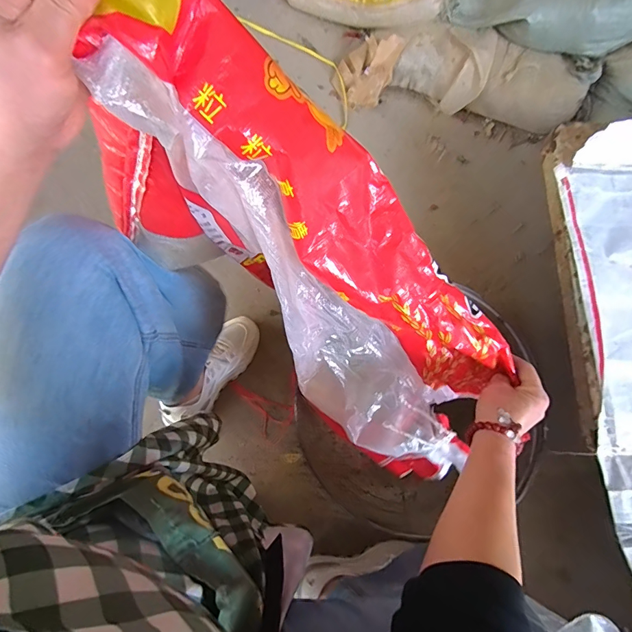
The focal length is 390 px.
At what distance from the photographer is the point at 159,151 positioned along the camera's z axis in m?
0.316

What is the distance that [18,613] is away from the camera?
0.557ft

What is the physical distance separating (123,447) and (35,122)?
0.308 meters

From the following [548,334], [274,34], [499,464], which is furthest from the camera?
[274,34]

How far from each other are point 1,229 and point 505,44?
3.428 ft

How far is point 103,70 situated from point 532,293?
0.868 metres

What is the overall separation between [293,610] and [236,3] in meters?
1.307

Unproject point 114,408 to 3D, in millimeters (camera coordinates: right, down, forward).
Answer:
(-196, 90, 381)

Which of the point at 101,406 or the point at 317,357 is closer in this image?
the point at 101,406

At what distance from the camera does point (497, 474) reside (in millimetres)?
354

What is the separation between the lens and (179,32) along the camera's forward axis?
0.224 m

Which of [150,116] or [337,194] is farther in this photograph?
[337,194]

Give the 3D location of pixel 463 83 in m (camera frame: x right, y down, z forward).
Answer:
(0.331, -0.522, 0.884)

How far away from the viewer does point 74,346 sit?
1.125 feet

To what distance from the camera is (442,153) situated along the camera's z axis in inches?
36.85

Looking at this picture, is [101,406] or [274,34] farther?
[274,34]

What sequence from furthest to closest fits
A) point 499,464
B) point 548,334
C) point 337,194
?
point 548,334
point 499,464
point 337,194

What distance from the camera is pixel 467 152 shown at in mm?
938

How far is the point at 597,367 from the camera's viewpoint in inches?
23.49

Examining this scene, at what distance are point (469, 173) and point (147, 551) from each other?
0.941m

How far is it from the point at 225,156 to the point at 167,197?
12.6 cm

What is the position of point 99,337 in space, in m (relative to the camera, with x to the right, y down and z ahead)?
(-0.196, 0.020, 0.356)

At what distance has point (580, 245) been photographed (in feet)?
2.100
